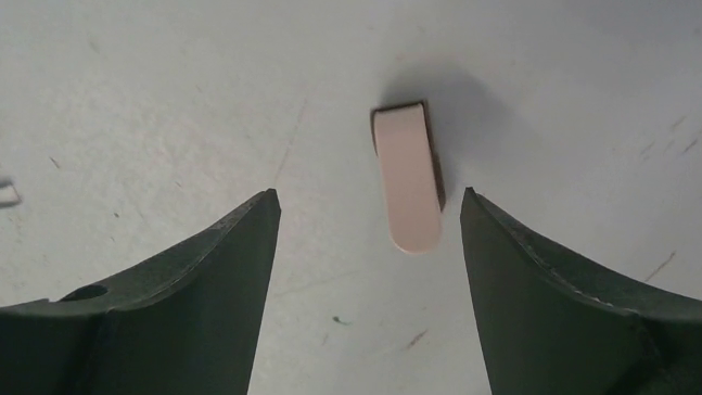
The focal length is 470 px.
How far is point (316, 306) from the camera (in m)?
0.281
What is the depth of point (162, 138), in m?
0.250
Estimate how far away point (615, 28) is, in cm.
20.7
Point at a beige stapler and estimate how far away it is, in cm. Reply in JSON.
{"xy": [408, 175], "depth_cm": 19.6}
